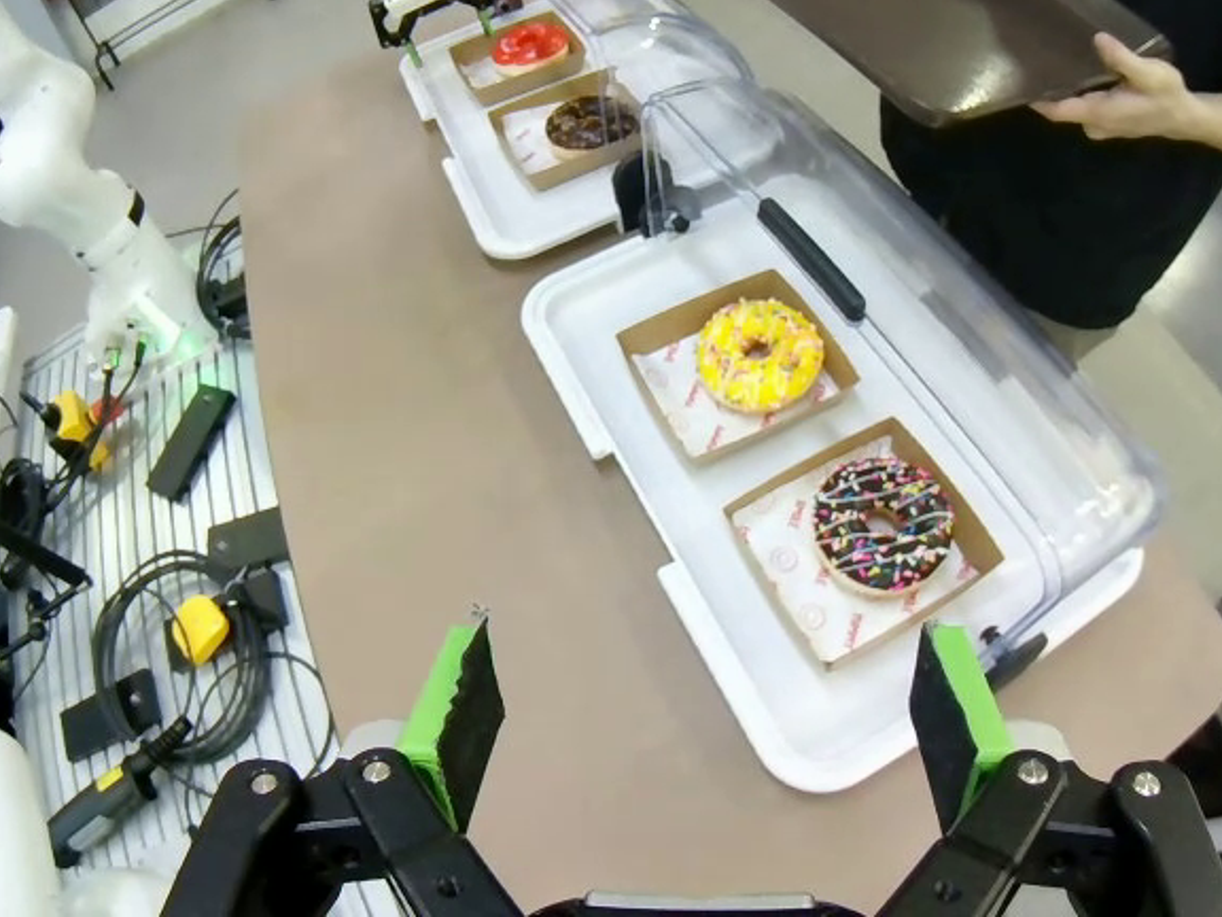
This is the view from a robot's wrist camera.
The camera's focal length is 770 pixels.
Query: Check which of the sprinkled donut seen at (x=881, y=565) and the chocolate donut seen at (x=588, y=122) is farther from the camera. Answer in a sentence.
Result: Out of the sprinkled donut seen at (x=881, y=565) and the chocolate donut seen at (x=588, y=122), the one further from the camera is the chocolate donut.
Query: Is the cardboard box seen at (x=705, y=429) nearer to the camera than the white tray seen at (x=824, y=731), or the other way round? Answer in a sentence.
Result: In the depth comparison of the white tray seen at (x=824, y=731) and the cardboard box seen at (x=705, y=429), the closer one is the white tray.
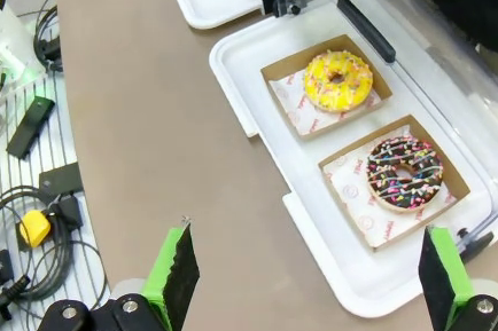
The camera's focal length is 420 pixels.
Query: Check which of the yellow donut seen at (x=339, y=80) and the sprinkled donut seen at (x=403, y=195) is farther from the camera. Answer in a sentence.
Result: Out of the yellow donut seen at (x=339, y=80) and the sprinkled donut seen at (x=403, y=195), the one further from the camera is the yellow donut.
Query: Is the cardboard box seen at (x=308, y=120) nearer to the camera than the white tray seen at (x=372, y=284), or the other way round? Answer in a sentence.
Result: In the depth comparison of the white tray seen at (x=372, y=284) and the cardboard box seen at (x=308, y=120), the closer one is the white tray.
